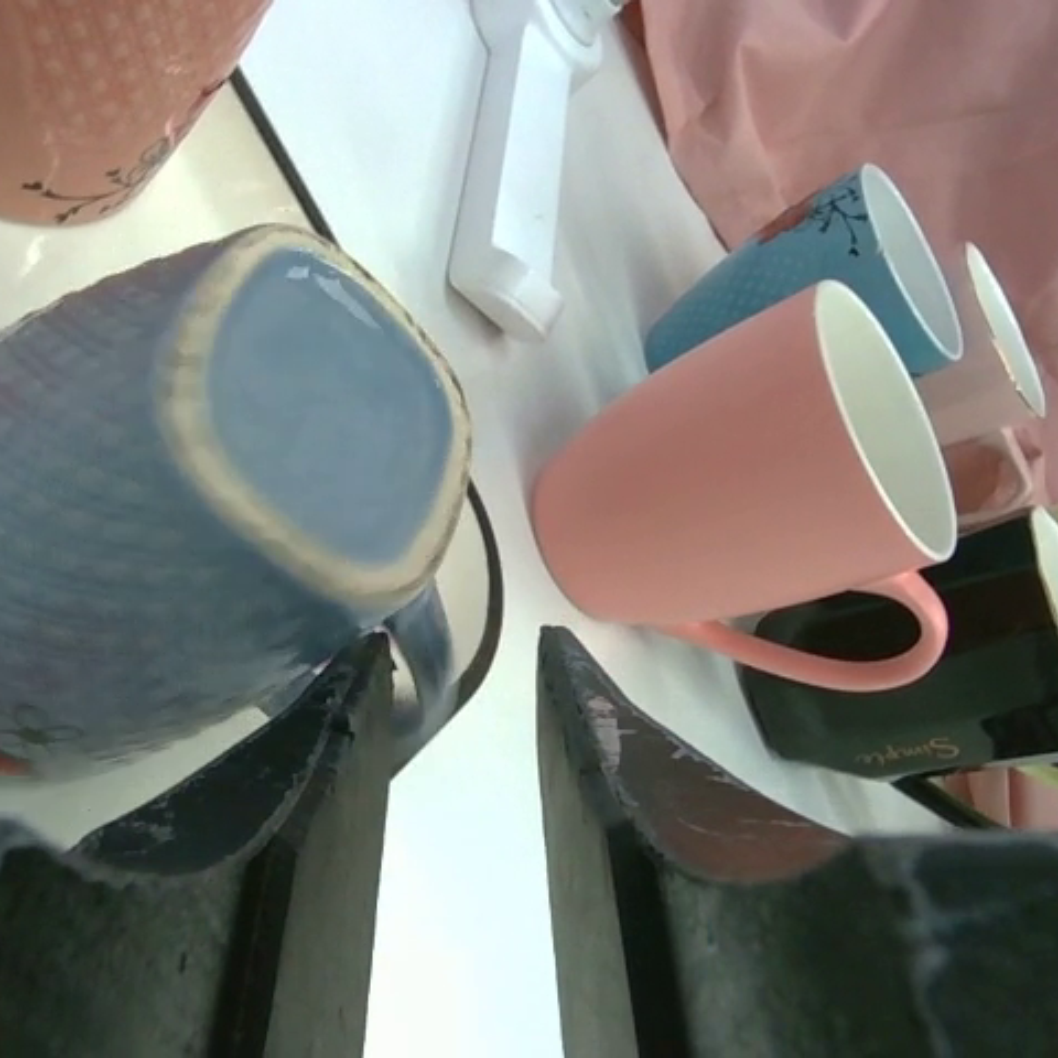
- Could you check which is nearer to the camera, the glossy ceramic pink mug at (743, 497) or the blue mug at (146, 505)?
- The blue mug
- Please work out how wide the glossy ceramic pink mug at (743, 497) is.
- 11 cm
